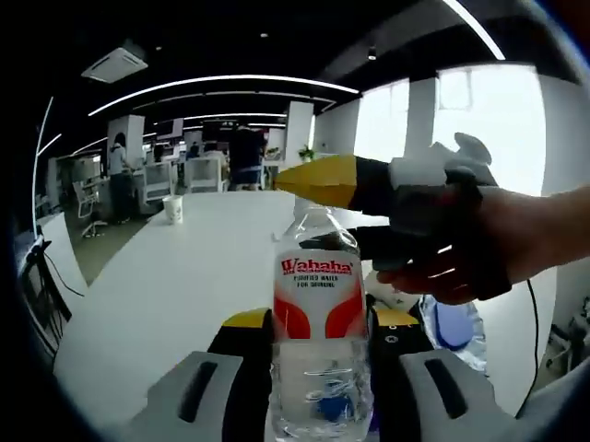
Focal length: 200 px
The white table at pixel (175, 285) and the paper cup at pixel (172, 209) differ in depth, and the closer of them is the white table.
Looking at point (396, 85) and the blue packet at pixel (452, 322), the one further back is point (396, 85).
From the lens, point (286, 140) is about 5.1 meters away.
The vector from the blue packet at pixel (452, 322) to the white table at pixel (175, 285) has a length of 0.5 meters.
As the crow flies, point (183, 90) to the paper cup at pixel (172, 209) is 4.9 meters.
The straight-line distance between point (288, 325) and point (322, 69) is 4.3 meters.
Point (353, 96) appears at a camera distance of 4.0 meters.
